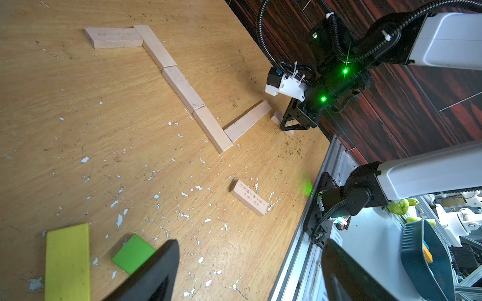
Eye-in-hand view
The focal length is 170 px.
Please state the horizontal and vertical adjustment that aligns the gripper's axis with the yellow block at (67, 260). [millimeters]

Left 172 millimeters and down 71 millimeters.

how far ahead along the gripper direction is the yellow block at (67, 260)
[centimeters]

About 3.8 centimeters.

